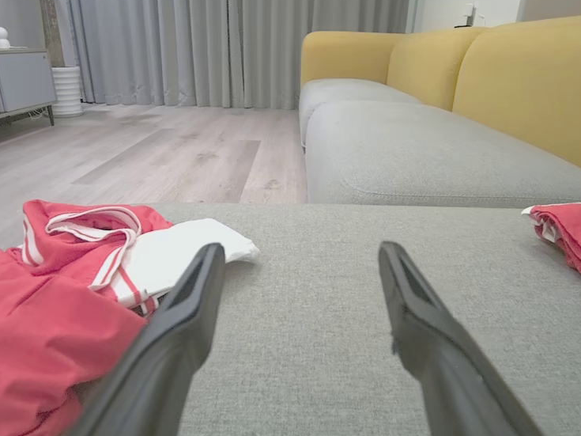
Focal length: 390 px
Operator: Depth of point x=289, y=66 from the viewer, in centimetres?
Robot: about 366.0cm
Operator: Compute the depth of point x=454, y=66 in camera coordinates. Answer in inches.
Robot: about 64.6in
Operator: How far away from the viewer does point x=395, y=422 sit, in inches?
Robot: about 8.0in
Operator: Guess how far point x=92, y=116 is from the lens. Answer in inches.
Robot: about 122.0in
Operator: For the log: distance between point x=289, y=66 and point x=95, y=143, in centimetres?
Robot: about 201.1cm
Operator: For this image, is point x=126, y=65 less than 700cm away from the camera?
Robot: yes
